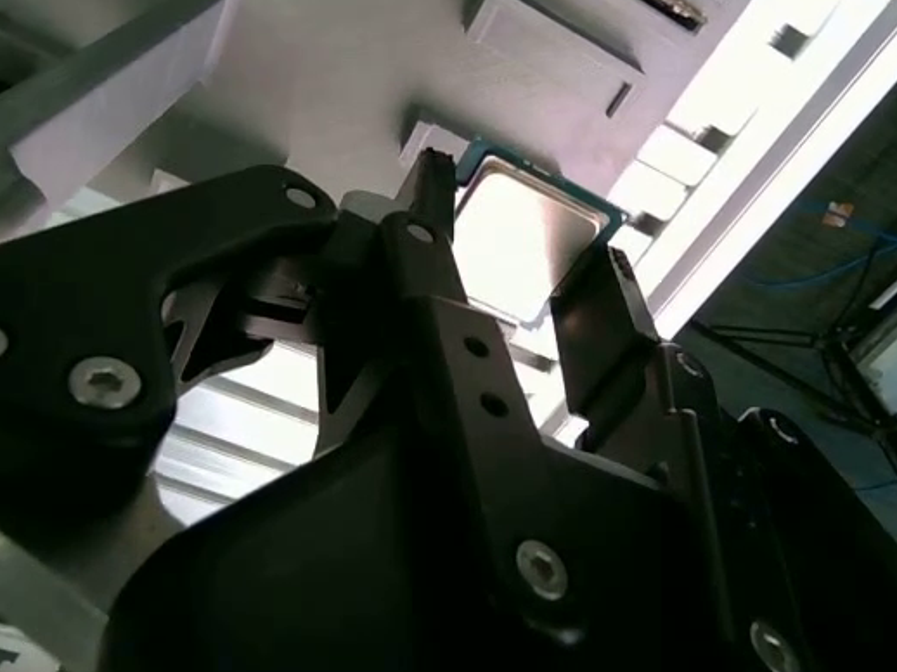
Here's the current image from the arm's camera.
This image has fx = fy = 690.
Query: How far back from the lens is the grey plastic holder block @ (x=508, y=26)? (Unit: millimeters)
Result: 208 millimeters
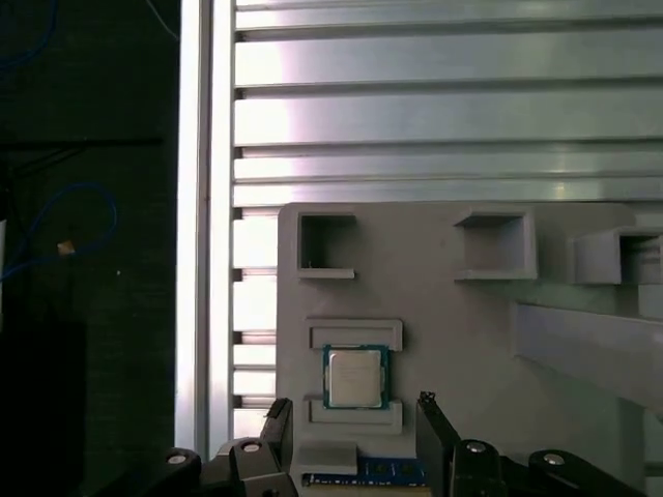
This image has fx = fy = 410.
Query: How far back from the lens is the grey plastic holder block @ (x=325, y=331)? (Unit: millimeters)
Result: 242 millimeters
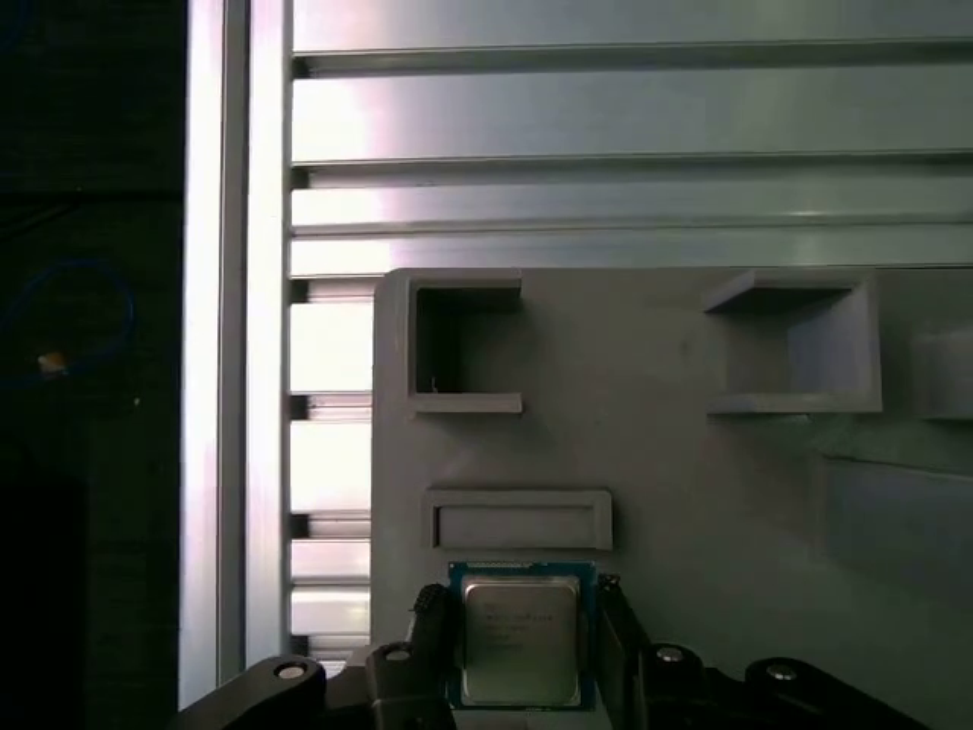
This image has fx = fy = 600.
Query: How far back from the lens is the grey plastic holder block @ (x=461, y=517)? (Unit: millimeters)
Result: 184 millimeters
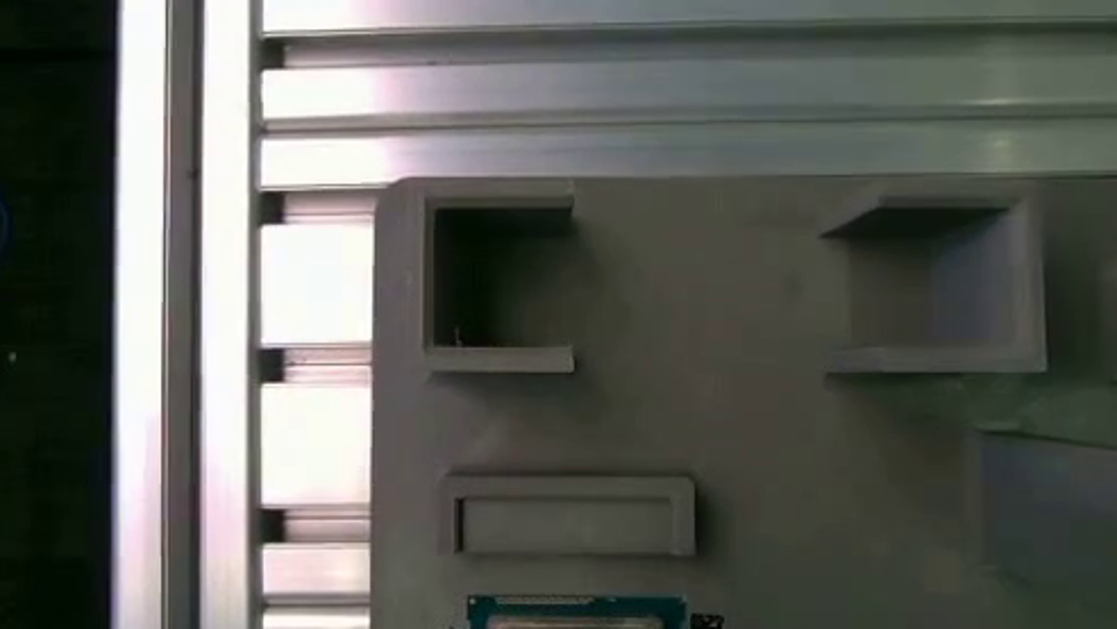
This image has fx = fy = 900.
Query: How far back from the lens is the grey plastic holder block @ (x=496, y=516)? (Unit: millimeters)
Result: 206 millimeters
